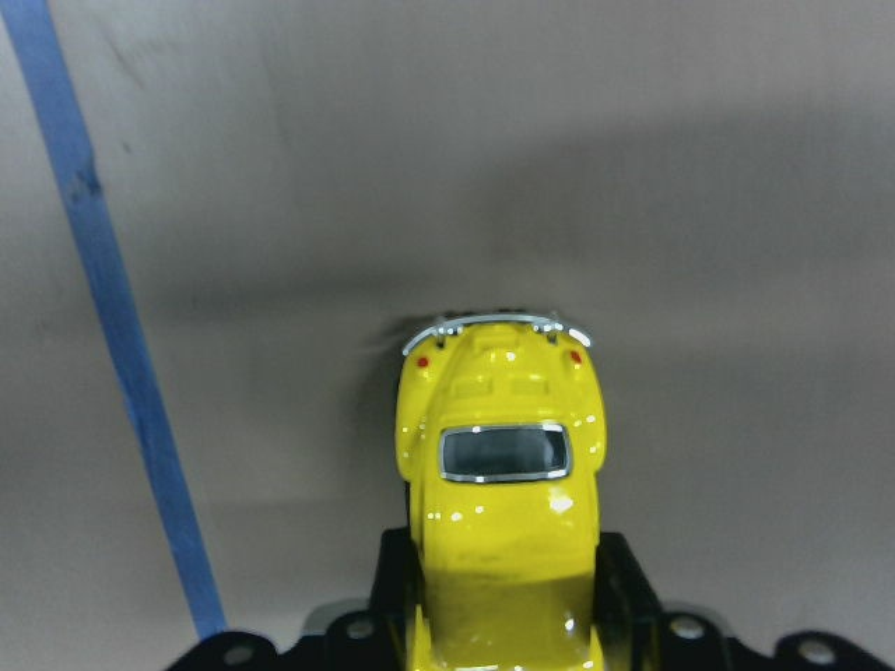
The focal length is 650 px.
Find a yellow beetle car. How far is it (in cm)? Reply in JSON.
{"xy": [501, 422], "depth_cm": 13.4}
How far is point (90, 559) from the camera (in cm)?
18.8
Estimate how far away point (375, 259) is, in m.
0.150
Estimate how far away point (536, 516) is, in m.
0.130
